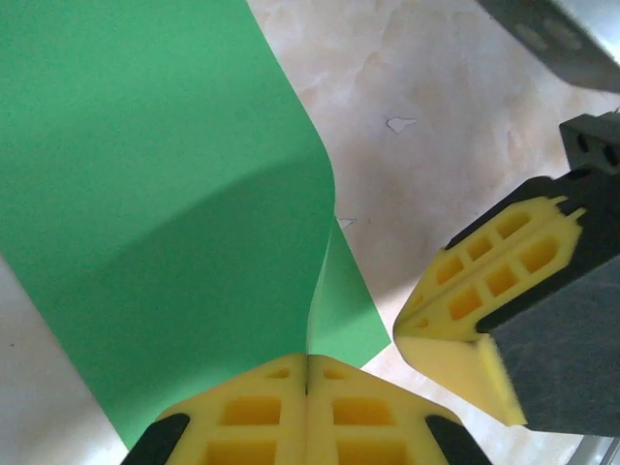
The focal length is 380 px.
I wonder if the surface at (230,18) is further away from the camera than the surface at (531,54).
a) No b) Yes
a)

What is the distance between the camera and the surface at (231,159)?
a) 26 millimeters b) 45 millimeters c) 76 millimeters d) 128 millimeters
d)

Is the surface at (118,96) in front of the surface at (305,405), as seen from the camera?
a) No b) Yes
a)

The surface at (431,20) is it farther from camera than the surface at (311,16)?
a) Yes b) No
a)

